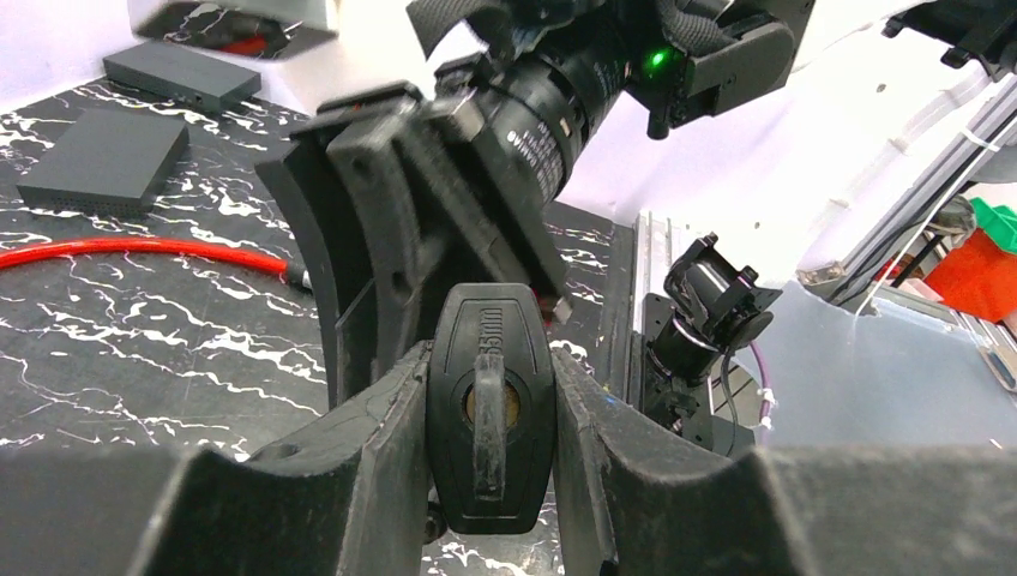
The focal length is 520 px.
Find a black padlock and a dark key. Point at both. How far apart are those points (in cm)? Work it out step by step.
Black padlock: at (525, 474), depth ≈ 11.3 cm
Dark key: at (485, 415), depth ≈ 10.4 cm
Gap across the image ≈ 1.7 cm
Depth gap = 11.3 − 10.4 = 0.9 cm
Distance = √(gap across the image² + depth gap²) = √(1.7² + 0.9²) = 1.9 cm
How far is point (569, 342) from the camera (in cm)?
53.3
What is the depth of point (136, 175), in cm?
51.6
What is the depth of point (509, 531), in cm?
11.3
